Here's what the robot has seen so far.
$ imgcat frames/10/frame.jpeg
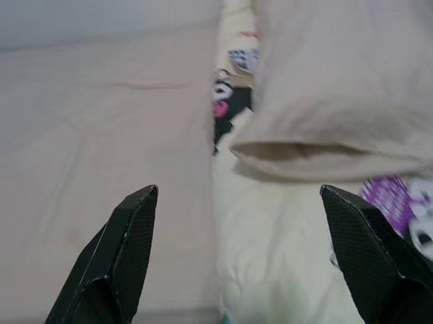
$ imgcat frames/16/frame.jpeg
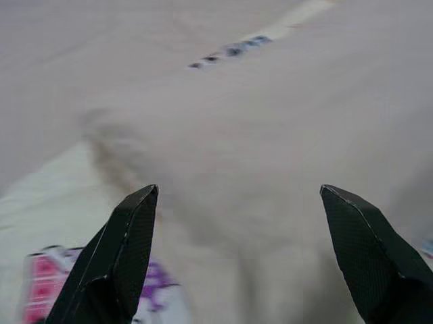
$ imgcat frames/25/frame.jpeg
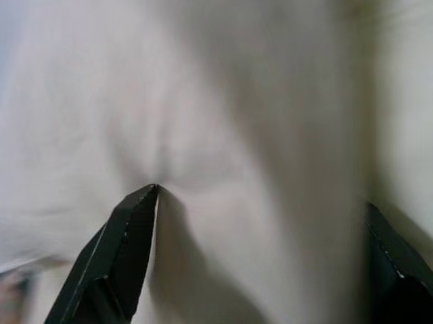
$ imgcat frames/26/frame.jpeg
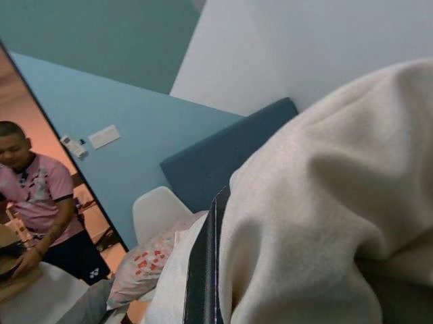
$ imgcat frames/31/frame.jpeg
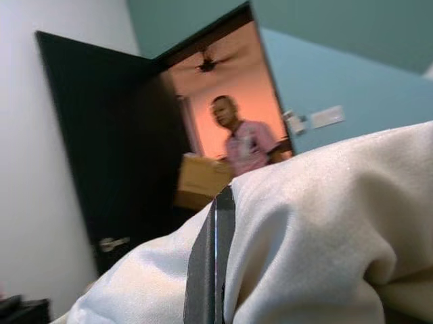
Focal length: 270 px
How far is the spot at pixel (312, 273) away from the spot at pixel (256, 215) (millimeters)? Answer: 18
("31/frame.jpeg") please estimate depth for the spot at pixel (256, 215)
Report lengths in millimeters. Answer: 68
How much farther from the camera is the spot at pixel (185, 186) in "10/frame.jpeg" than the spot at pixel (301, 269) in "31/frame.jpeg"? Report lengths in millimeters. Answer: 480
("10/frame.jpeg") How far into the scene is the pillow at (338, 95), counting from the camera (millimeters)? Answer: 390
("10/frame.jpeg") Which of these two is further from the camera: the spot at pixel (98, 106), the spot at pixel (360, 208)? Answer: spot at pixel (98, 106)
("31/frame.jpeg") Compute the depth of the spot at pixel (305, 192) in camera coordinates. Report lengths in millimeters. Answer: 67
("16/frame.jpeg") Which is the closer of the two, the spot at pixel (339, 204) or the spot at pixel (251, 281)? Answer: spot at pixel (339, 204)
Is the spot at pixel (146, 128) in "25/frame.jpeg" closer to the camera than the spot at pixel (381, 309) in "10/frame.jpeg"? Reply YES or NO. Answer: NO
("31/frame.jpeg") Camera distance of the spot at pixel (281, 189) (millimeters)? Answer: 70
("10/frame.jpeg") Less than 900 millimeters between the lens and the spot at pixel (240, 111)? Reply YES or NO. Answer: YES
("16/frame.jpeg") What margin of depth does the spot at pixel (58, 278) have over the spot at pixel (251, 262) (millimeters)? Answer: 51
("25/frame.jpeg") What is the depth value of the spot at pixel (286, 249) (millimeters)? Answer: 71
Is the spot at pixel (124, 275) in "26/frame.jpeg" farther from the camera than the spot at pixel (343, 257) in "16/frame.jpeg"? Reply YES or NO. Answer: YES
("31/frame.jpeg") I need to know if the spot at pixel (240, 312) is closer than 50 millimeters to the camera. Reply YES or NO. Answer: NO
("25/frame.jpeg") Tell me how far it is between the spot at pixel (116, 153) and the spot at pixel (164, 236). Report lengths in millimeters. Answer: 36
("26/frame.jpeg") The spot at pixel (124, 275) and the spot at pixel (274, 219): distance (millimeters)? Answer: 1312
